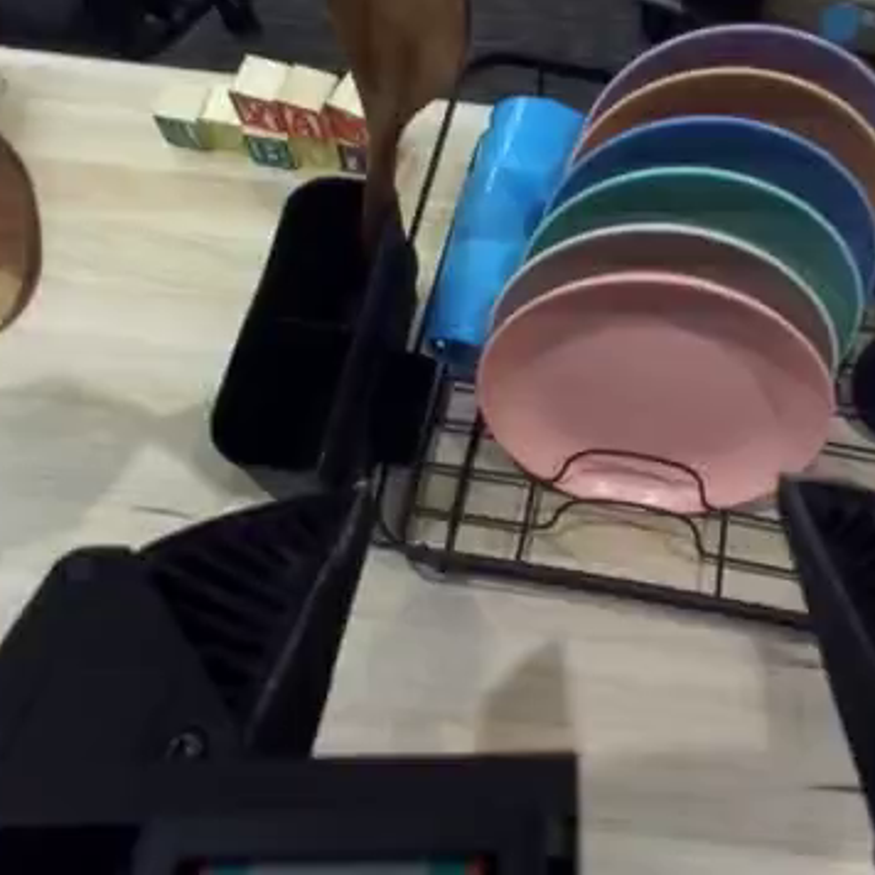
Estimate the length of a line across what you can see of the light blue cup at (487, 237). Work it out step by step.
Physical size ~ 16.1 cm
Opposite edges: (440, 356), (543, 98)
Size in pixels = sqrt((543 - 440)**2 + (356 - 98)**2) = 278 px
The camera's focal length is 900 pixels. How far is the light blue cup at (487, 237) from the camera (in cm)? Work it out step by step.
Depth = focal length * physical size / size in pixels = 900 * 16.1 / 278 = 52.1 cm
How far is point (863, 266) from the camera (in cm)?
44.9
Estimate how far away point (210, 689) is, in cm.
11.8
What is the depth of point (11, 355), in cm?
53.6
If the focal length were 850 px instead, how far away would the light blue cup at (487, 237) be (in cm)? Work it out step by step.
Depth = focal length * physical size / size in pixels = 850 * 16.1 / 278 = 49.2 cm
